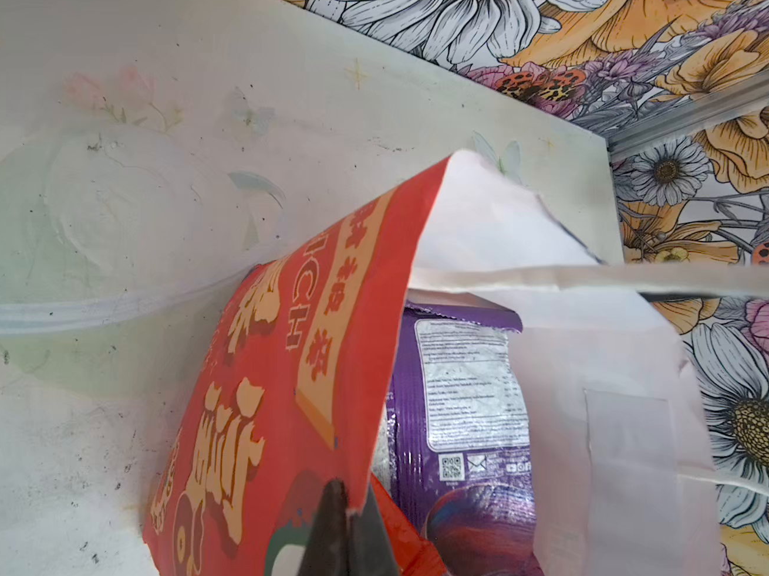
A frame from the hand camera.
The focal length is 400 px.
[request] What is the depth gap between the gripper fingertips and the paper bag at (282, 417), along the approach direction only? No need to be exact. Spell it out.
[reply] Three centimetres
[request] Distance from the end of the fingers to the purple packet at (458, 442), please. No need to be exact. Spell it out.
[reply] Eleven centimetres
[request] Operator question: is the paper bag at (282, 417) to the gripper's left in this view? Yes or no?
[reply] Yes
